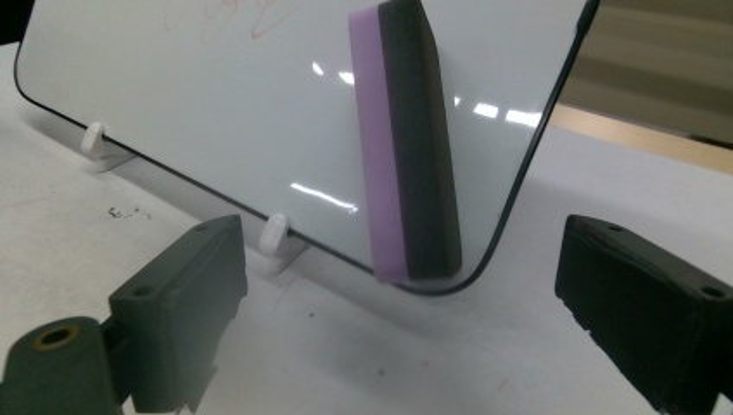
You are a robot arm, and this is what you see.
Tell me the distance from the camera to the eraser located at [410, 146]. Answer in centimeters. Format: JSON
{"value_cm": 13.8}
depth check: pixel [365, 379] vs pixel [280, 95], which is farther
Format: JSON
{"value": "pixel [280, 95]"}
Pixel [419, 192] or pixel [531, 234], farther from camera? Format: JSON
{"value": "pixel [531, 234]"}
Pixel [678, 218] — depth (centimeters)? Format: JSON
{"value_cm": 27.0}
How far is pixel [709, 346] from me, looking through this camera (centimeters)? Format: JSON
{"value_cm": 6.2}
